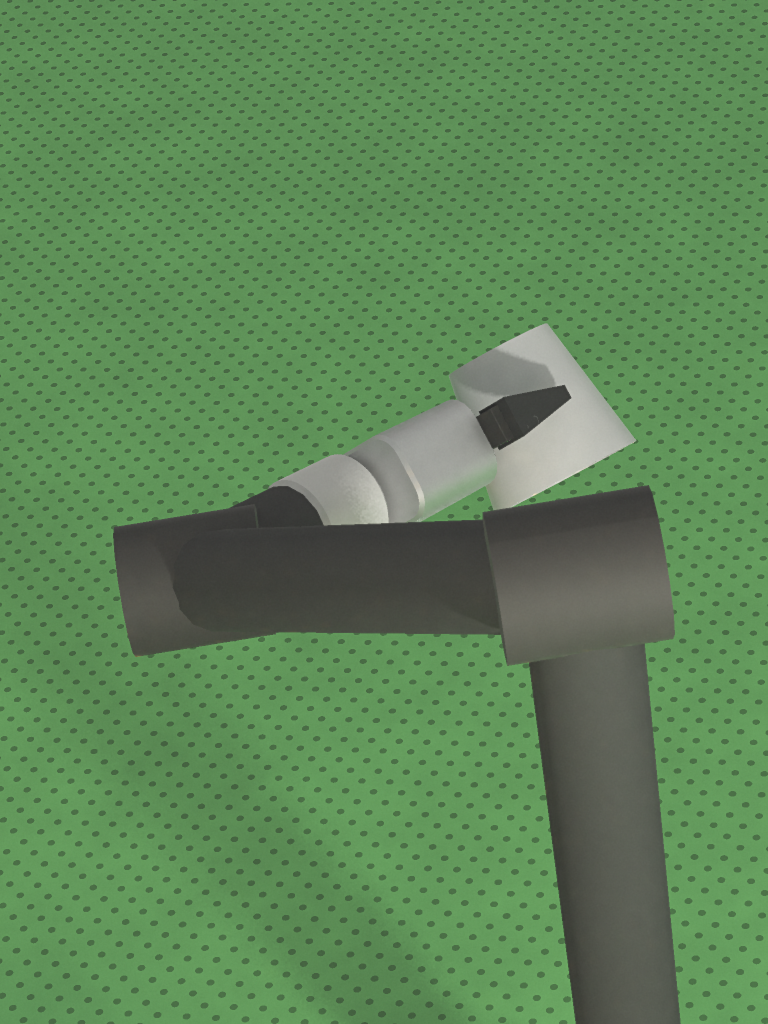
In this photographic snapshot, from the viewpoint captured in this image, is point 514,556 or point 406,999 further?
point 406,999

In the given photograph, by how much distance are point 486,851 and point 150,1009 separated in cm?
23.3

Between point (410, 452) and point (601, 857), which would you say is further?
point (410, 452)

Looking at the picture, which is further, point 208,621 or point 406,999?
point 406,999

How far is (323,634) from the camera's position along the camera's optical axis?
237.5cm

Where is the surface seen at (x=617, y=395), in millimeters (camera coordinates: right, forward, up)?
(167, 2526, 83)

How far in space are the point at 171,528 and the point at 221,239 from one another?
3.233 feet

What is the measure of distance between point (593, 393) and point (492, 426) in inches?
3.84

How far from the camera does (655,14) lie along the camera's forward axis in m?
2.89

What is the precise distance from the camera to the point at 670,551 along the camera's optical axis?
239.4 cm

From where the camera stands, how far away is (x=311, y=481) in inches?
71.57

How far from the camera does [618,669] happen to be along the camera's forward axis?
151.8 centimetres

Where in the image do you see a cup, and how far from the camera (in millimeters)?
[559,433], 1901 millimeters

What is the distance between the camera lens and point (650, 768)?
158.0cm

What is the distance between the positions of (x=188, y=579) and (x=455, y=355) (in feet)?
2.85

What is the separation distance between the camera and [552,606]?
1.48 meters

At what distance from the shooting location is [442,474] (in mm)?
1826

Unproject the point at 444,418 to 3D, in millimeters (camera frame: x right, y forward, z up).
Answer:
(32, 1841, 49)
